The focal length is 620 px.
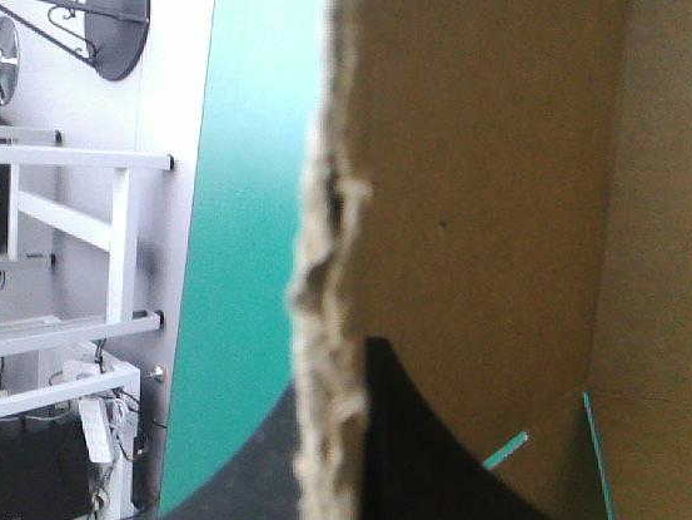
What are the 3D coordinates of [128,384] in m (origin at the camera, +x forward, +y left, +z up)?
(1.992, 0.684, -0.388)

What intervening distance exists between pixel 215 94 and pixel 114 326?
1529 millimetres

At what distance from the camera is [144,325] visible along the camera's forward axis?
196.3 centimetres

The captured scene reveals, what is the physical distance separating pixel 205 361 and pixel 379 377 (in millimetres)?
547

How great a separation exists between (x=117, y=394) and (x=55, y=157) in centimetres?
76.3

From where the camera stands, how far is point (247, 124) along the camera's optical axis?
55.1 centimetres

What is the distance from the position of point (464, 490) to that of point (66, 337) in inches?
78.67

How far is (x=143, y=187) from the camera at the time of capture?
2019mm

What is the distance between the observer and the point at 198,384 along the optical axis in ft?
2.073

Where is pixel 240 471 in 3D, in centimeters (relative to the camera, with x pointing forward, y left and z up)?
(7.5, 1.2, -2.5)

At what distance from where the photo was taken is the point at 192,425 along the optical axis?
64.5 cm

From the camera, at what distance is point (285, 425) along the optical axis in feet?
0.284

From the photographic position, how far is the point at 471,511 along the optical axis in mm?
67

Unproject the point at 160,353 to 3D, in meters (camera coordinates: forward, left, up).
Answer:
(2.009, 0.590, -0.298)

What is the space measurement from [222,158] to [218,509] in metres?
0.533

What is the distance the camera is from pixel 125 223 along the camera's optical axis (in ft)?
6.245

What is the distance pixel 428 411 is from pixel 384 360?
1.6cm

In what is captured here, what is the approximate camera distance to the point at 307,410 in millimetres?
90
